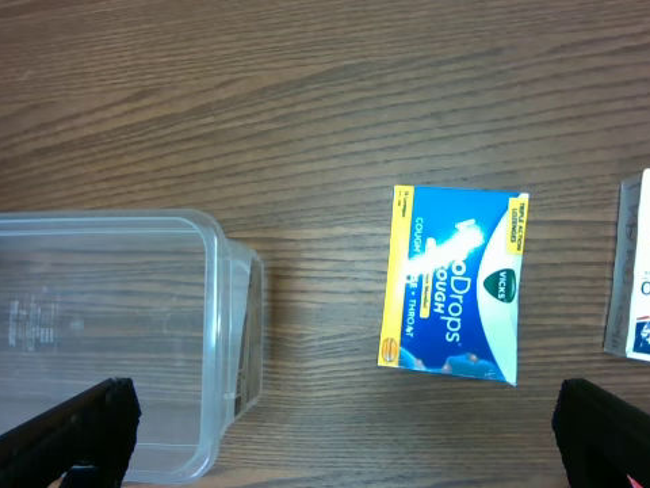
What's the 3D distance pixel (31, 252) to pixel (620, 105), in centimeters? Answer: 44.8 centimeters
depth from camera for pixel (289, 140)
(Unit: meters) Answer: 0.325 meters
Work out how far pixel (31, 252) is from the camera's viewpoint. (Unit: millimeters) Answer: 359 millimeters
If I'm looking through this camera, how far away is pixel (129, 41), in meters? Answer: 0.362 meters
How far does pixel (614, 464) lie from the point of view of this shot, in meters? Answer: 0.073 meters
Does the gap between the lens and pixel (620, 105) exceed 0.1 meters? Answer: yes
